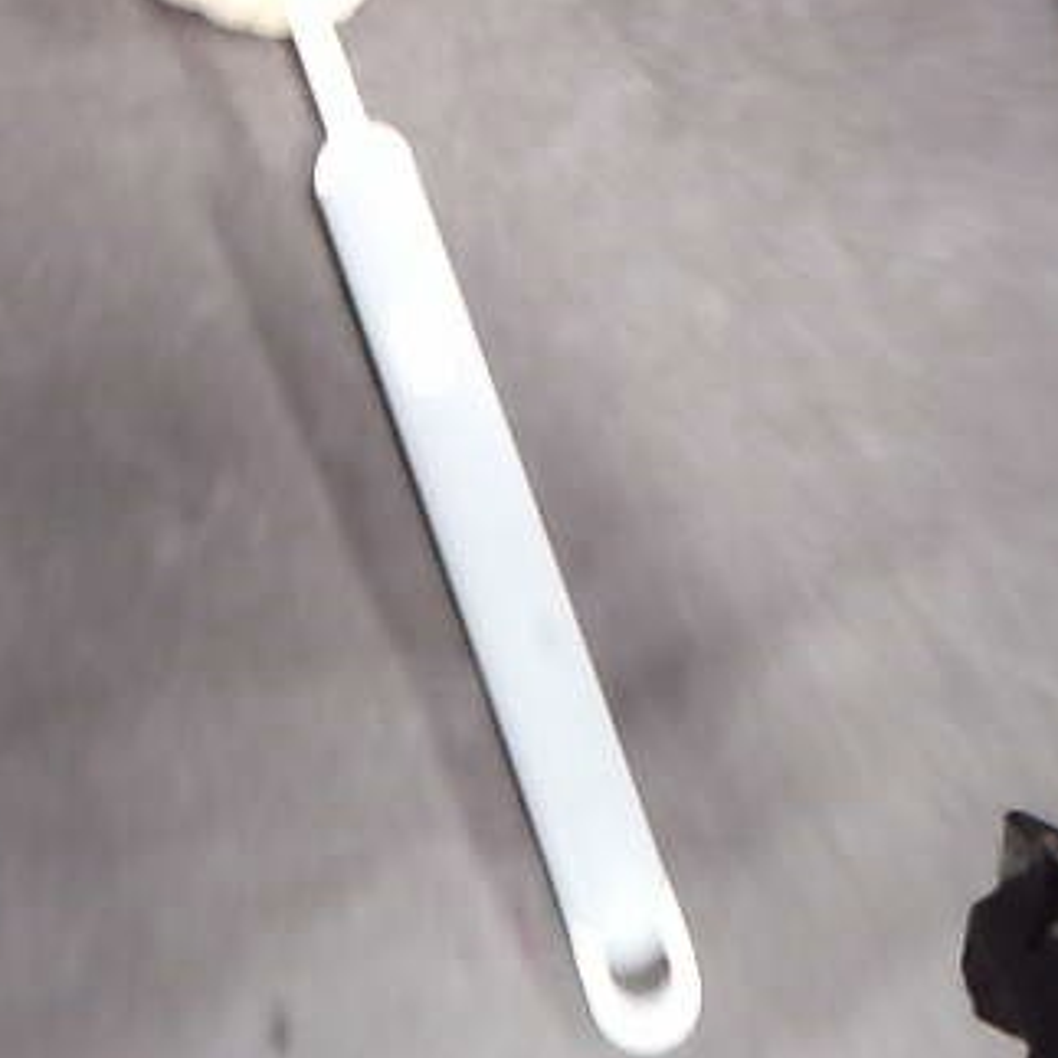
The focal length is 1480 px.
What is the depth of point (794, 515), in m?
0.286
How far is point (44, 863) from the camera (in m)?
0.248
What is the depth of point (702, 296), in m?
0.298
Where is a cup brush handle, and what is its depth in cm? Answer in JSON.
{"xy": [633, 944], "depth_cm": 25.5}
